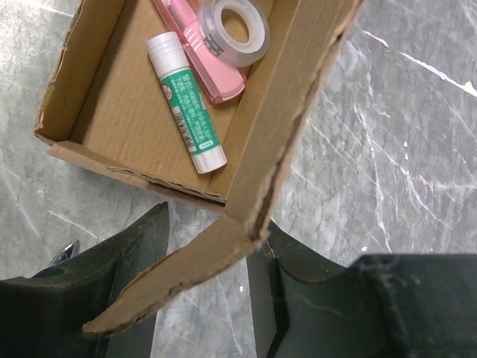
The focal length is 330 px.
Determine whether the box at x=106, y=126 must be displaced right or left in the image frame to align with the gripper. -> right
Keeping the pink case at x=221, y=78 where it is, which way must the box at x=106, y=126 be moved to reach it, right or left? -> right
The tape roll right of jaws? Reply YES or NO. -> YES
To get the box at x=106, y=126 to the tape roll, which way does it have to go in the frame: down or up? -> up
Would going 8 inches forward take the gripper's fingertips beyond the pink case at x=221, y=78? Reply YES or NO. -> YES
